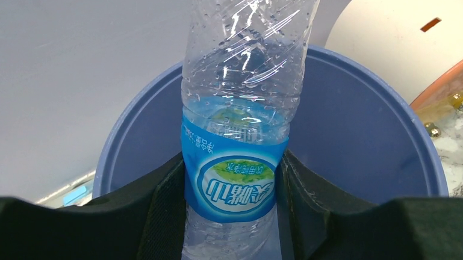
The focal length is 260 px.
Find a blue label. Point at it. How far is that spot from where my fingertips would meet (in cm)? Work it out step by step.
Where the fingertips would meet: at (234, 152), depth: about 14.9 cm
Blue label: at (230, 165), depth: about 11.1 cm
Ahead = object depth - fingertip depth = 11.1 - 14.9 = -3.8 cm
Right of the fingertips: about 0.0 cm
Down from the fingertips: about 0.1 cm
Distance = sqrt(ahead^2 + right^2 + down^2) = sqrt((-3.8)^2 + 0.0^2 + 0.1^2) = 3.8 cm
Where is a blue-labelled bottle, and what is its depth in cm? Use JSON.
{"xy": [256, 6], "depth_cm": 15.1}
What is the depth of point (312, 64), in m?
0.252
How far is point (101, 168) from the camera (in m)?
0.190
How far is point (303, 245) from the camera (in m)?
0.076
